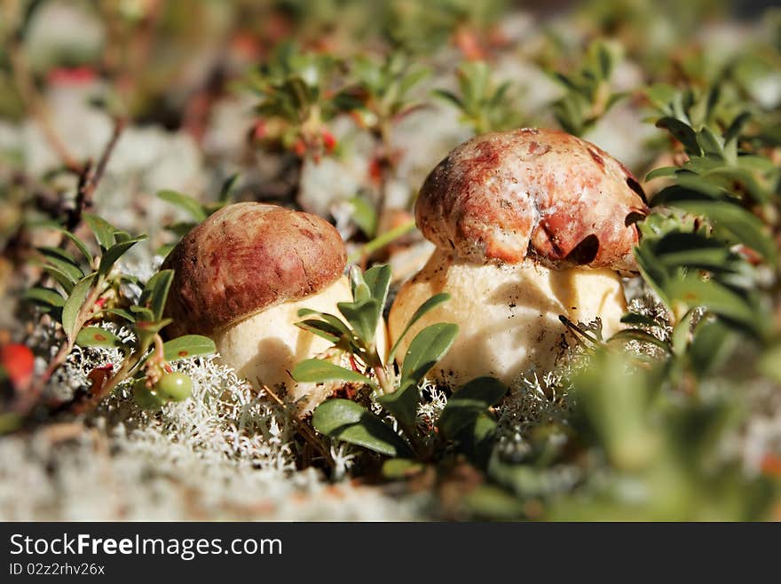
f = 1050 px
Can you estimate how far the small mushroom at column 522, row 249 is from the surface at column 737, row 354?
(A) 214 millimetres
(B) 65 millimetres
(C) 144 millimetres
(D) 97 millimetres
Answer:
B
Work out how far the green leaf at column 734, row 224 is from the camera's viewpoint.
(A) 184 millimetres
(B) 54 millimetres
(C) 29 millimetres
(D) 99 millimetres
Answer:
A
Range to the thin twig at column 92, row 177?
(A) 95 millimetres
(B) 561 millimetres
(C) 171 millimetres
(D) 310 millimetres
Answer:
D
Please report the distance between the lens and the reddish-brown mushroom cap at column 532, row 202.
(A) 999 millimetres
(B) 232 millimetres
(C) 482 millimetres
Answer:
B
So is the small mushroom at column 522, row 249 further from the camera than 470 millimetres, would you say?
(A) Yes
(B) No
Answer:
B
Of the two, the surface at column 636, row 490 and the surface at column 476, row 223, which is closest to the camera?
(A) the surface at column 476, row 223
(B) the surface at column 636, row 490
Answer:
B
